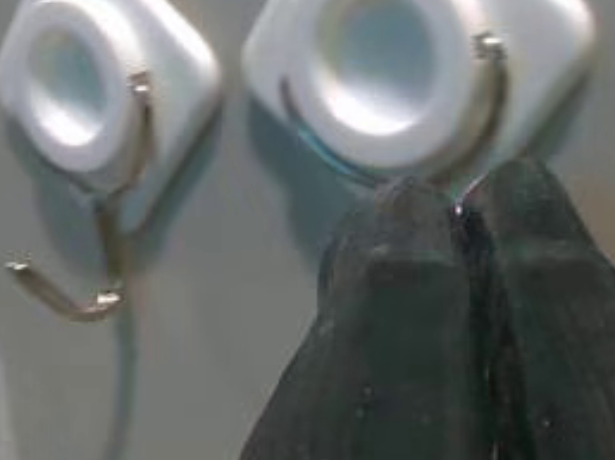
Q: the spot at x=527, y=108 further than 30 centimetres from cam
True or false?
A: false
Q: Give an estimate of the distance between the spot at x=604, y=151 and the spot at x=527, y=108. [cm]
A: The estimated distance from the spot at x=527, y=108 to the spot at x=604, y=151 is 1.1 centimetres.
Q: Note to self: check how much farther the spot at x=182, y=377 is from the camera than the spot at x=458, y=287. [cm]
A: Along the optical axis, the spot at x=182, y=377 is offset behind the spot at x=458, y=287 by 9.3 centimetres.
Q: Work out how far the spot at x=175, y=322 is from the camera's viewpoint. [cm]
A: From where the picture was taken, the spot at x=175, y=322 is about 16.8 centimetres away.
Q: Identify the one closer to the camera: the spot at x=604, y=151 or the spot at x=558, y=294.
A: Comparing the spot at x=604, y=151 and the spot at x=558, y=294, the smaller distance from the camera belongs to the spot at x=558, y=294.
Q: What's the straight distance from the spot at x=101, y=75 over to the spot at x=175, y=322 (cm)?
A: The spot at x=101, y=75 and the spot at x=175, y=322 sit about 4.3 centimetres from each other.
